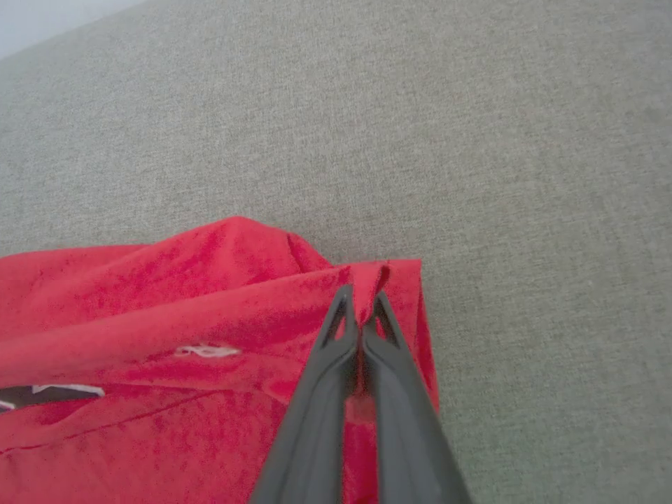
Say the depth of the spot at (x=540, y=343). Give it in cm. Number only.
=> 13.5
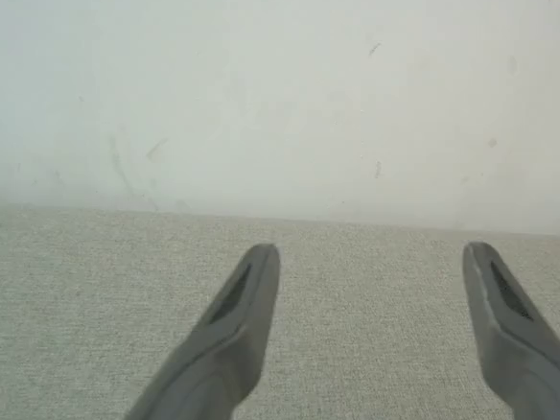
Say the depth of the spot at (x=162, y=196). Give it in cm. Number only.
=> 54.6
